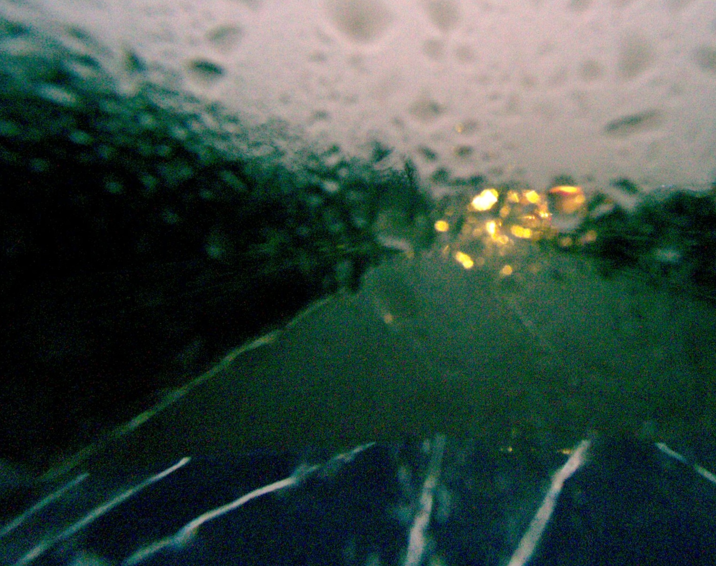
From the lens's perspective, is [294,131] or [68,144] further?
[294,131]

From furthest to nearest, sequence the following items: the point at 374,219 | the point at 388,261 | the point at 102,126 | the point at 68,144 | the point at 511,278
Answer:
the point at 374,219
the point at 68,144
the point at 102,126
the point at 388,261
the point at 511,278

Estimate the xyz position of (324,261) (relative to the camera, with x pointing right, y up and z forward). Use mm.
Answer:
(-846, 597, 12005)

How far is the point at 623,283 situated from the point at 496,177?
28.5 ft

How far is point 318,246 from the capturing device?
49693 millimetres

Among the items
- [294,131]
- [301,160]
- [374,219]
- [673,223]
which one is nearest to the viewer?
[673,223]

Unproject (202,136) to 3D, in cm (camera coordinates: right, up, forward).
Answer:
(-1817, 1760, 5382)

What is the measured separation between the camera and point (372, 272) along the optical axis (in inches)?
603

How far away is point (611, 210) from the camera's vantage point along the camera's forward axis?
54984mm

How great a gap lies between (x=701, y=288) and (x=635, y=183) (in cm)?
782

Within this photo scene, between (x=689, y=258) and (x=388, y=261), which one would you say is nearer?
(x=689, y=258)

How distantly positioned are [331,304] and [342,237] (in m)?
47.6

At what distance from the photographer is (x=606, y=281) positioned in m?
10.4

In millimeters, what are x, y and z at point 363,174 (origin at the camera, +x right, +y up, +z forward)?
(1110, 20111, 79293)

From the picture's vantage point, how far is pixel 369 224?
68.9 metres

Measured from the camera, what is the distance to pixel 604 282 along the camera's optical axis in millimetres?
10348

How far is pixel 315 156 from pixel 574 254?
221 ft

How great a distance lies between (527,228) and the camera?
3942 centimetres

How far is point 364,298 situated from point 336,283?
3.13 meters

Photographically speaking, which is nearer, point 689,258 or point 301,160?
point 689,258

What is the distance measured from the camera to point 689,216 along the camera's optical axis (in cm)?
3573

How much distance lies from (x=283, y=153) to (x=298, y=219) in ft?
82.7

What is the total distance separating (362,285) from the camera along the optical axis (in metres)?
12.3
